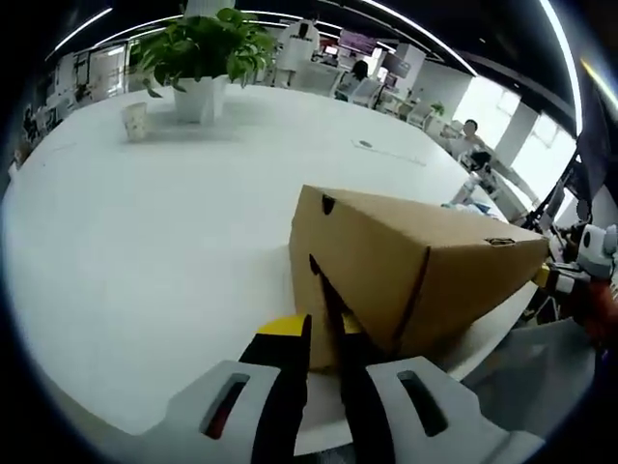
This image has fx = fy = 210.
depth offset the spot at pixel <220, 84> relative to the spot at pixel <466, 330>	151 mm
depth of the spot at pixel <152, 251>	183 mm
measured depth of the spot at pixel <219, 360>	139 mm
